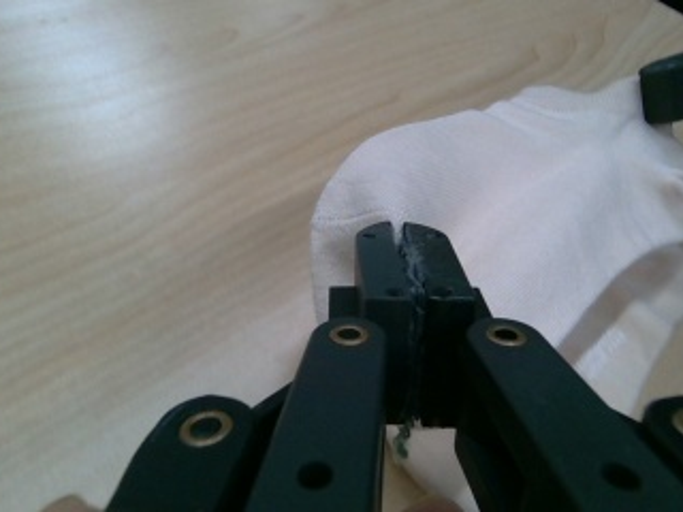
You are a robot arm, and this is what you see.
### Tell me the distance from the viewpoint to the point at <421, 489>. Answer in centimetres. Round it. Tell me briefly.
Roughly 14cm.

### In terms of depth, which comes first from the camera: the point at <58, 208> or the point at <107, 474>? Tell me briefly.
The point at <107, 474>, I think.

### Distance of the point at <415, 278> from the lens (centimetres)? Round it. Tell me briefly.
Close to 9cm.

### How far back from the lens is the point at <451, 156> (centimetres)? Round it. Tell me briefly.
Around 14cm.

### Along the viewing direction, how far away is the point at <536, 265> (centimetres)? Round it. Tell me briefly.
Approximately 12cm.

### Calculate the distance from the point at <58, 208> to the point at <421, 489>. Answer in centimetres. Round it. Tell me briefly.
Around 17cm, point to point.

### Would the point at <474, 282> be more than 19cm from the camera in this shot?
No.

